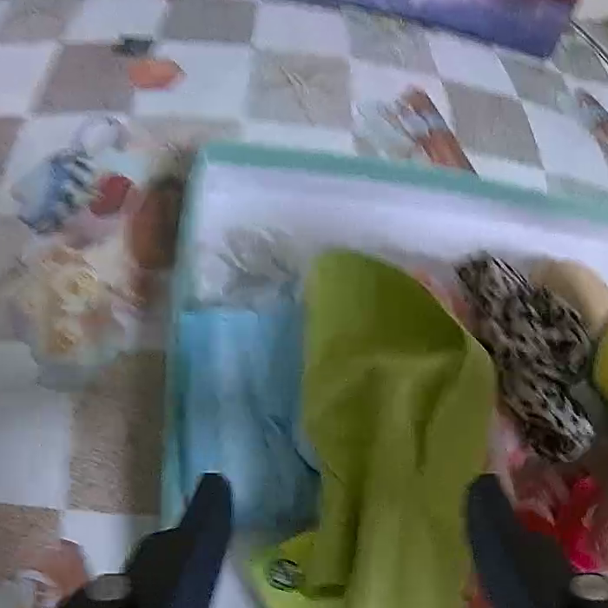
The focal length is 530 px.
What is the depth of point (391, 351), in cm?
16.9
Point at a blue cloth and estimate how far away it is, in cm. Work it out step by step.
Position in the image: (239, 359)
Edges: (233, 308), (255, 529)
Size in pixels = √((255 - 233)² + (529 - 308)²) = 222 px
Physical size ≈ 8.0 cm
Distance = focal length × physical size / size in pixels = 530 × 8.0 / 222 = 19.1 cm
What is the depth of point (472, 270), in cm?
21.8
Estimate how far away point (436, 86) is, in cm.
31.3
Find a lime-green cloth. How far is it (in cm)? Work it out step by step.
Position in the image: (398, 398)
Edges: (317, 453), (486, 458)
Size in pixels = √((486 - 317)² + (458 - 453)²) = 169 px
Physical size ≈ 5.3 cm
Distance = focal length × physical size / size in pixels = 530 × 5.3 / 169 = 16.6 cm
